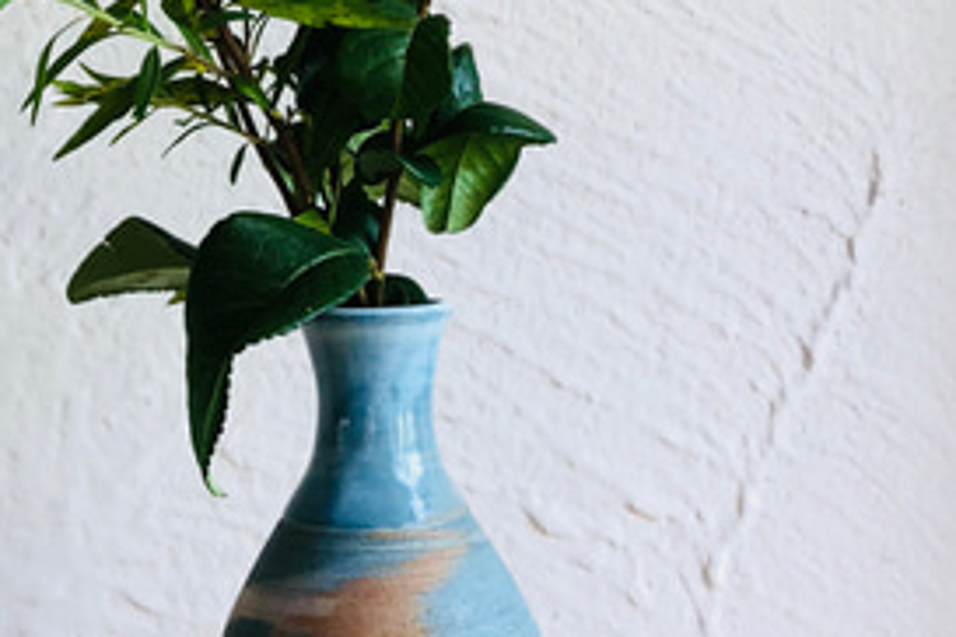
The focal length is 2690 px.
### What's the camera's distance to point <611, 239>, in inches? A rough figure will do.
~29 inches

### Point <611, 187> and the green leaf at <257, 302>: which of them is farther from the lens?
Point <611, 187>

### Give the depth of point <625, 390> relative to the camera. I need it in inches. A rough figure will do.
~29 inches

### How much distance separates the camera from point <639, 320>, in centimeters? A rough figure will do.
~75 centimeters

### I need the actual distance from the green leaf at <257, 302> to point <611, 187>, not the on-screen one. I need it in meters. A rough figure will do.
~0.22 meters

